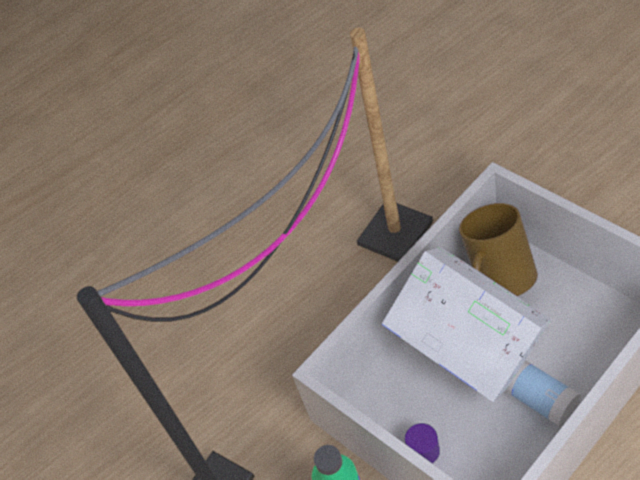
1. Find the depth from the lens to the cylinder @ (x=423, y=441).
About 1.17 meters
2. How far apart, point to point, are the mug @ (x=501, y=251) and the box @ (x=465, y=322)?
About 0.14 meters
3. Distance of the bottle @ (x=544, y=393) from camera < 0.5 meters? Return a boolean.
False
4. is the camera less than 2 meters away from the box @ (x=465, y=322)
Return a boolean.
True
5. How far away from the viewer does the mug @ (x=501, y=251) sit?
About 1.24 meters
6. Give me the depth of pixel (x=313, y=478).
About 1.09 meters
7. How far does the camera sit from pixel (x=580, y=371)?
About 1.23 meters
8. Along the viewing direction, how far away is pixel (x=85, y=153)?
About 1.63 meters
